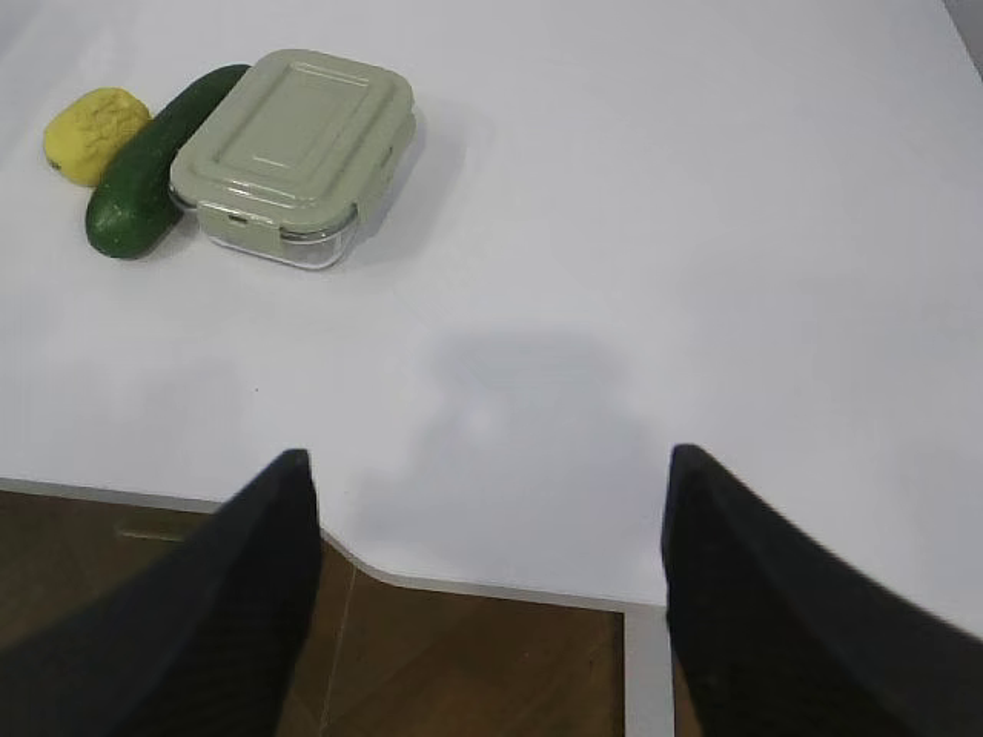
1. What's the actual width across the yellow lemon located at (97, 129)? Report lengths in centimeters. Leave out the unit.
3.6
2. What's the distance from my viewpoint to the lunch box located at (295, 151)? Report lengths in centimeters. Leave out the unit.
39.7
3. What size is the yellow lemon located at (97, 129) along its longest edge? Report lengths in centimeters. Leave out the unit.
6.2
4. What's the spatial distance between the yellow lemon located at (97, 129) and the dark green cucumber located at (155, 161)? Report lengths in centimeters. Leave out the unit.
4.9
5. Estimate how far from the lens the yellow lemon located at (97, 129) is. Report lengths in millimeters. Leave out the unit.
432
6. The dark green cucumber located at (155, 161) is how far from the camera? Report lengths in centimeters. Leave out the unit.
41.5
